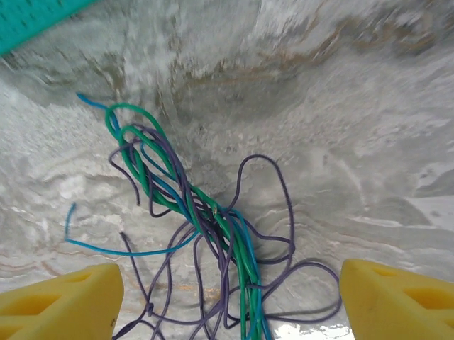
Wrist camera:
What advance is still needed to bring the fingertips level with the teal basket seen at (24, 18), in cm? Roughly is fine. Approx. 14 cm.
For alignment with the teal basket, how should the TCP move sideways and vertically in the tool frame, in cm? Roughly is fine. You'd go 14 cm to the left and 9 cm up.
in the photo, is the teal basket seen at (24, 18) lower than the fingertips No.
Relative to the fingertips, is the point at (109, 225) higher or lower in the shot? In the shot, the point at (109, 225) appears higher than the fingertips.
